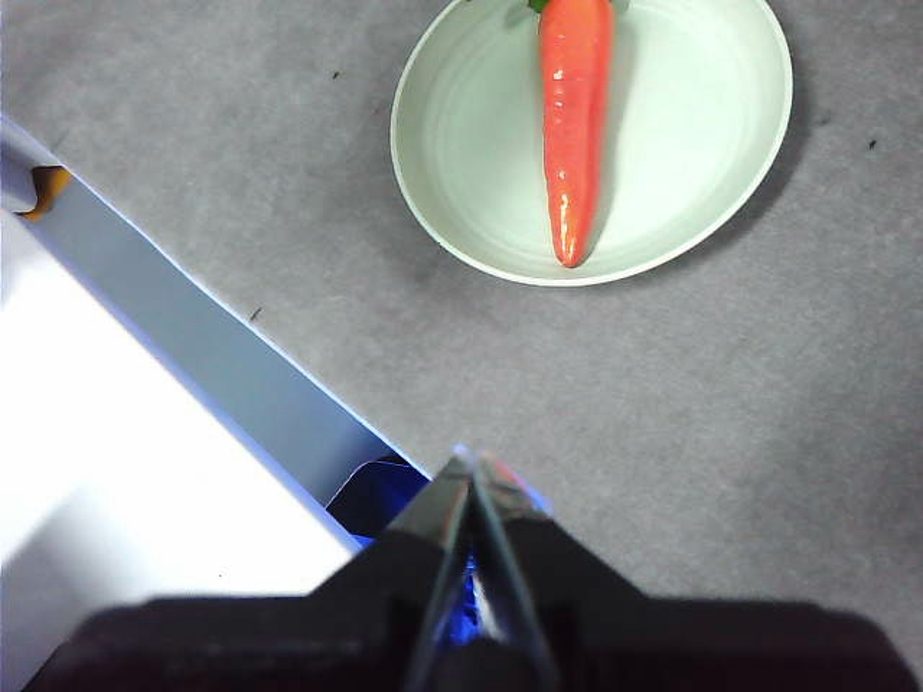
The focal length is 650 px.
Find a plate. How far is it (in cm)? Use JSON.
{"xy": [700, 90], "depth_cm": 33.1}
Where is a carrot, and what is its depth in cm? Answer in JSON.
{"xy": [574, 28], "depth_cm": 31.9}
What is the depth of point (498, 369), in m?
0.33
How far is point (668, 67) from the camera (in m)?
0.34
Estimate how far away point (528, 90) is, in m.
0.36
